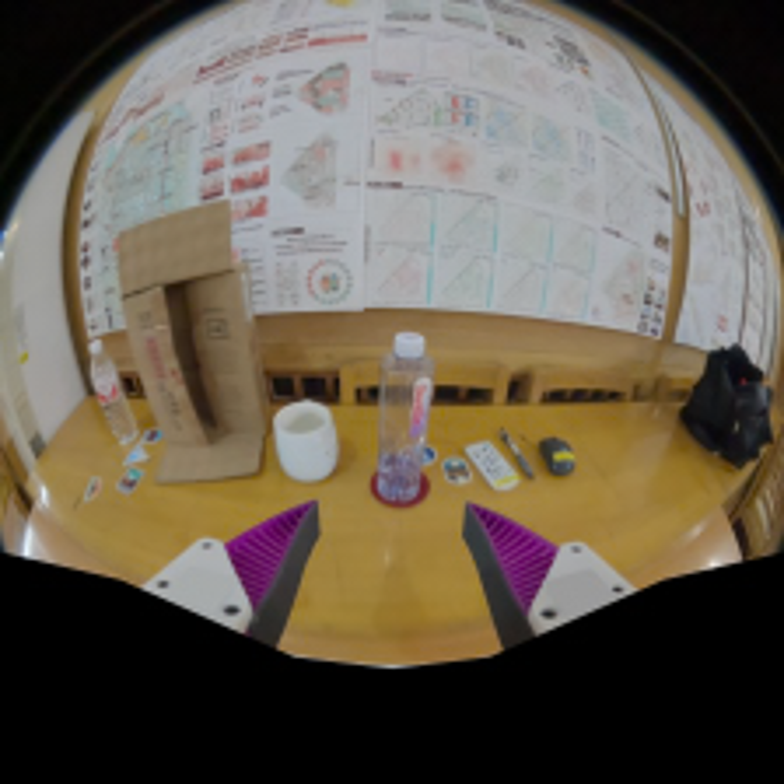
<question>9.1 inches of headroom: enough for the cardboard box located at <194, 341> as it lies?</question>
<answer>No</answer>
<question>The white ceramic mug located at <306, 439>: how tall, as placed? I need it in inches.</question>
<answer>4.0 inches</answer>
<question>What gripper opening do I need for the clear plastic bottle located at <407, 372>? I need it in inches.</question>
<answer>2.2 inches</answer>
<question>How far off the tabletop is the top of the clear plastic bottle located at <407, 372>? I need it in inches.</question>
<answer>9.1 inches</answer>
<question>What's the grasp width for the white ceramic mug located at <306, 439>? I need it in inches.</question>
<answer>3.1 inches</answer>
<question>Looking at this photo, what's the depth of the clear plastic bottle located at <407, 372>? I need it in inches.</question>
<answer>12.3 inches</answer>
